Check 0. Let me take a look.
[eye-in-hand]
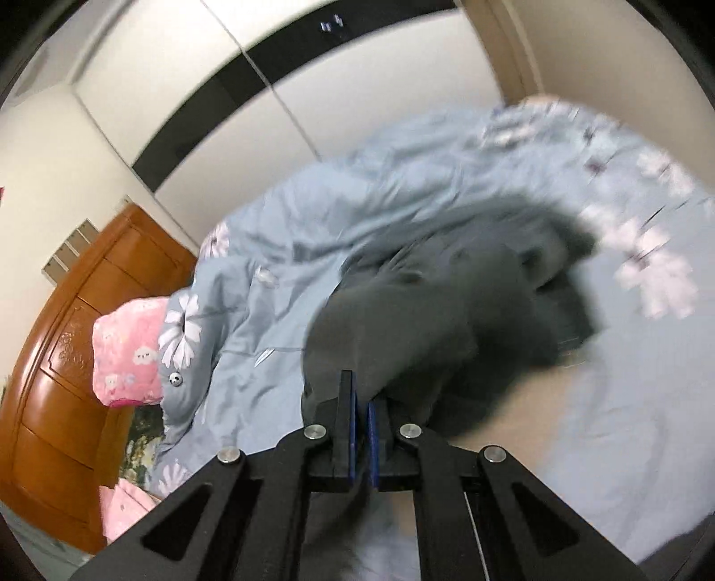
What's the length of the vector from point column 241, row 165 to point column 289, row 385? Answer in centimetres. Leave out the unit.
136.7
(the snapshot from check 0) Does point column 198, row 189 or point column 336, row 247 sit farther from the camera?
point column 198, row 189
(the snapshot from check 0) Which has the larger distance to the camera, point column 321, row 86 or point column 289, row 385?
point column 321, row 86
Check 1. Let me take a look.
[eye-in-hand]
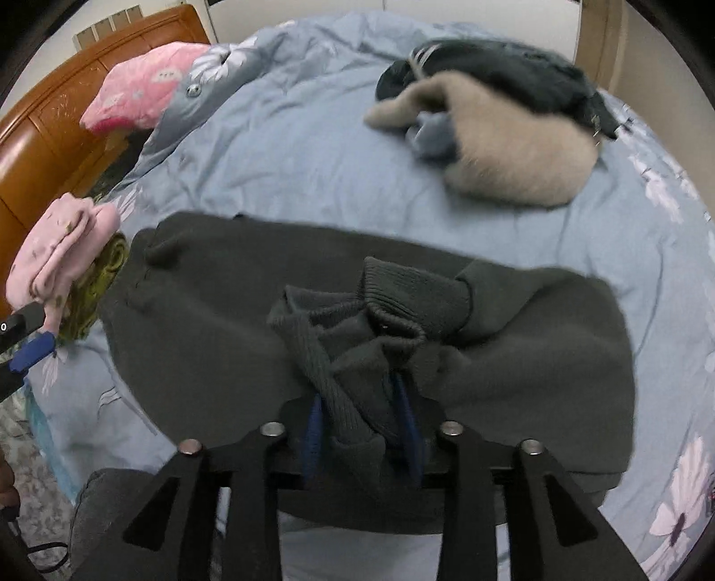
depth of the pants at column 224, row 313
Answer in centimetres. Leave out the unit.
18.3
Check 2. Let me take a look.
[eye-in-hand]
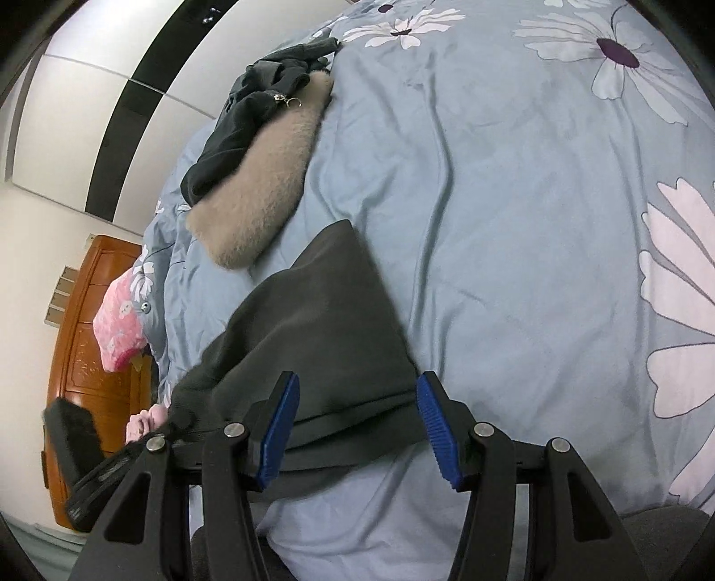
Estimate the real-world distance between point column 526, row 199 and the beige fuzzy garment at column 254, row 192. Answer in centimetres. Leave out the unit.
27.2
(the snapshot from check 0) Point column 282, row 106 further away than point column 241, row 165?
Nope
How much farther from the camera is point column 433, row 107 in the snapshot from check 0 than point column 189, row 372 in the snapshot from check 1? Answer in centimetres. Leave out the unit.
89.9
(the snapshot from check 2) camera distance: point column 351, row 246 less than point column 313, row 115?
Yep
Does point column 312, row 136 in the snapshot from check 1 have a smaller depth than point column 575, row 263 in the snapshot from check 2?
Nope
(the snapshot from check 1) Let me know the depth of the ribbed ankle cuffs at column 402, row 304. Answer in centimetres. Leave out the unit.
12.4
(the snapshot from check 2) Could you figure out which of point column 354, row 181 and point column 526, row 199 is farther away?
point column 354, row 181
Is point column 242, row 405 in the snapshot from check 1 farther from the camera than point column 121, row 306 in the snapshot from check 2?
Nope
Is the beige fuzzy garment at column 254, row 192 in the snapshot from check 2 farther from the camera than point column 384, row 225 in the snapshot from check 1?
Yep
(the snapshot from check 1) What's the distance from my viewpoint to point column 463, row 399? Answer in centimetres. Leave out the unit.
13.0
